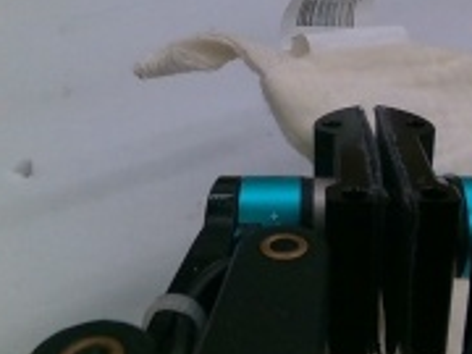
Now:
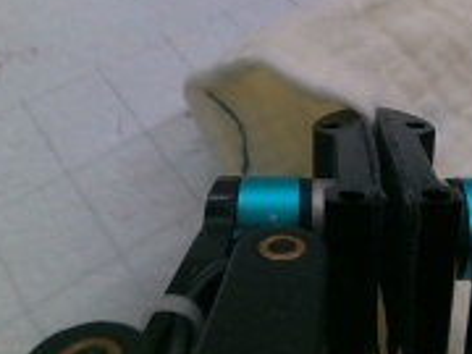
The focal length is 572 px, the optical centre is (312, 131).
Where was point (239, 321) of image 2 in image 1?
on the gripper
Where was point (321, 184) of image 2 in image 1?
on the gripper
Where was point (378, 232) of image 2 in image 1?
on the gripper
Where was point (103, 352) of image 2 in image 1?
on the gripper
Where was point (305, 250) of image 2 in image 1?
on the gripper
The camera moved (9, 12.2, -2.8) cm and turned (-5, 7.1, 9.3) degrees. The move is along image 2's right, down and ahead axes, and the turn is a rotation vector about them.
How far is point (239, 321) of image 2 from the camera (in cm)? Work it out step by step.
Match in image 1: it moves with the camera, so can't triangulate
Depth ≈ 5.8 cm
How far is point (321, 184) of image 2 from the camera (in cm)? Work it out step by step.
Match in image 1: it moves with the camera, so can't triangulate
Depth ≈ 8.3 cm
